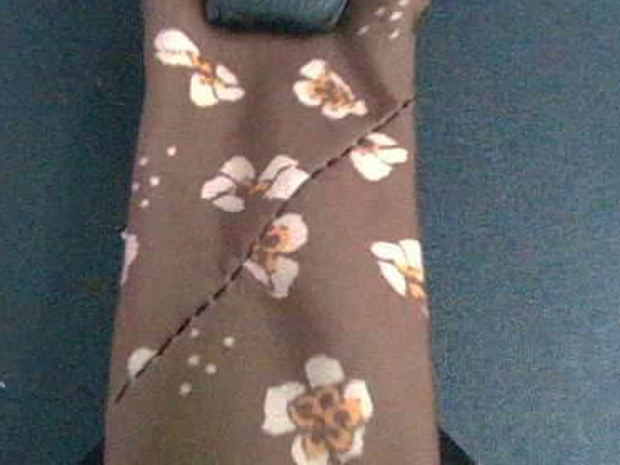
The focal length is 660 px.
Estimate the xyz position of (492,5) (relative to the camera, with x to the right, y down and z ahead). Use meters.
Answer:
(0.036, -0.045, 0.129)

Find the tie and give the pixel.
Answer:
[272,299]

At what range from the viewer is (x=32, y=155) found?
0.393ft

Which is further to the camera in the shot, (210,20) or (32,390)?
(32,390)

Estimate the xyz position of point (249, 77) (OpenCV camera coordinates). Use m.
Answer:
(-0.008, -0.019, 0.080)

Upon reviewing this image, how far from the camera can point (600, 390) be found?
0.103 metres

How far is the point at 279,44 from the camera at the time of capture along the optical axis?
82mm

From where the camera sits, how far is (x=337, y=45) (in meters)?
0.082

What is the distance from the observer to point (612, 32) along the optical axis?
12.6 centimetres

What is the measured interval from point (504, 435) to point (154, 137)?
0.068 m

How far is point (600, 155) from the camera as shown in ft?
0.383

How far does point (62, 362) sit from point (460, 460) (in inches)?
2.60

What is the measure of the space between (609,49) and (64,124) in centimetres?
10.4

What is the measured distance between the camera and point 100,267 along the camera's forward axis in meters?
0.111

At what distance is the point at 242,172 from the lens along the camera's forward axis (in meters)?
0.074

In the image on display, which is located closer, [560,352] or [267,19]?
[267,19]

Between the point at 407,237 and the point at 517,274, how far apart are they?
0.148 feet
